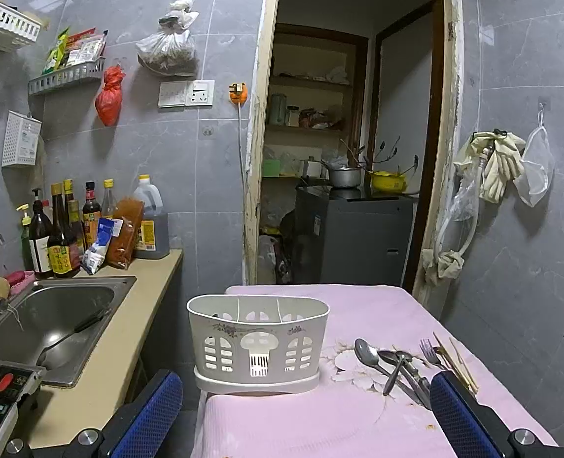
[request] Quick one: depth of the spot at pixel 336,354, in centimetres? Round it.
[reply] 48 centimetres.
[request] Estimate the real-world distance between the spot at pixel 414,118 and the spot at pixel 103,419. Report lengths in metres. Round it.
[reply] 1.79 metres.
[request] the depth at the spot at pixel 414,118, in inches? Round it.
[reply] 60 inches.
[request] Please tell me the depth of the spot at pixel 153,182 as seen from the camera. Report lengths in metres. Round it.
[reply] 0.90 metres.
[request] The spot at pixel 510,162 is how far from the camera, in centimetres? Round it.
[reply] 76 centimetres.
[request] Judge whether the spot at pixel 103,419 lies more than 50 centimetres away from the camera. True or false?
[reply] False.
